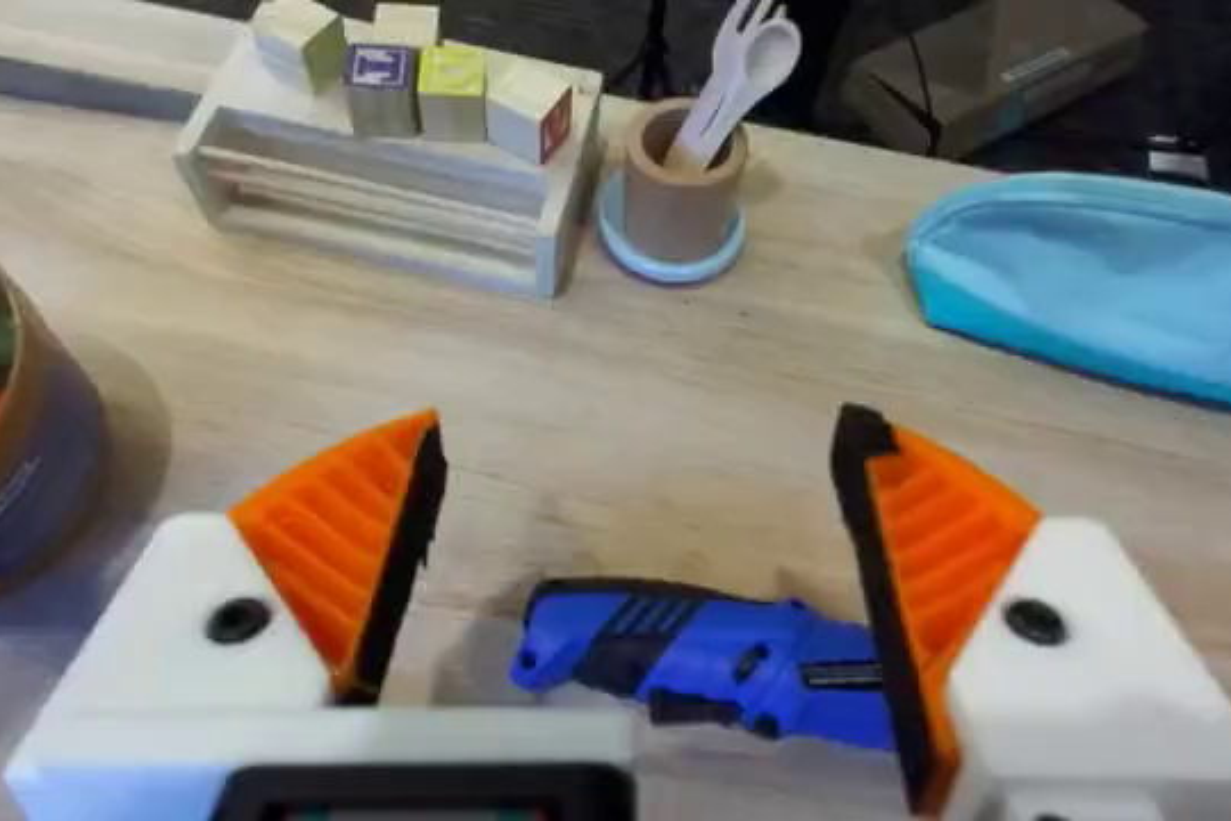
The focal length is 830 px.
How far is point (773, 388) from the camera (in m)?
0.415
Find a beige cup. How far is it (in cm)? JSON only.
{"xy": [678, 188], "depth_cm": 38.4}
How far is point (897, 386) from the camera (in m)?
0.423
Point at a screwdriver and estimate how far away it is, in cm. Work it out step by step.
Location: (700, 657)
Opposite edges: (701, 722), (718, 593)
Size in pixels = sqrt((718 - 701)^2 + (722 - 593)^2) = 130 px
Actual size: about 4.8 cm
Depth = focal length * actual size / size in pixels = 830 * 4.8 / 130 = 30.6 cm
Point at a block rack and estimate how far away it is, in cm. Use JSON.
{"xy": [393, 137], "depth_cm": 40.0}
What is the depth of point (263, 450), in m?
0.377
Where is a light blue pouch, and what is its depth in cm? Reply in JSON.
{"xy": [1122, 263], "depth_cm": 39.1}
